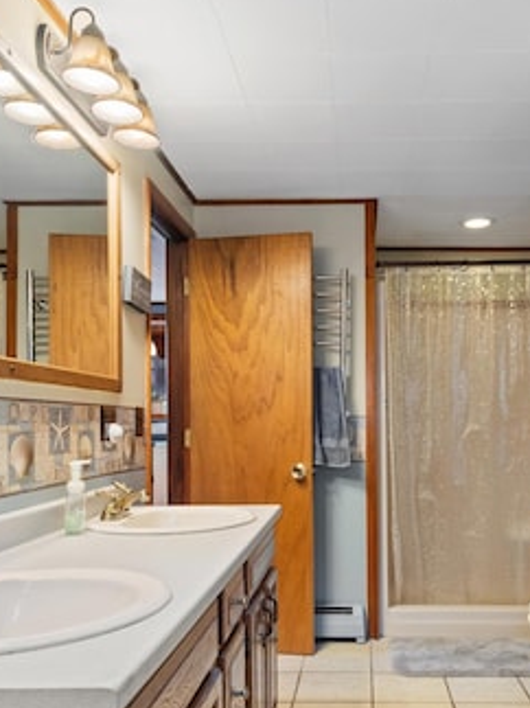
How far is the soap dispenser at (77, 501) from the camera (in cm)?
161.7
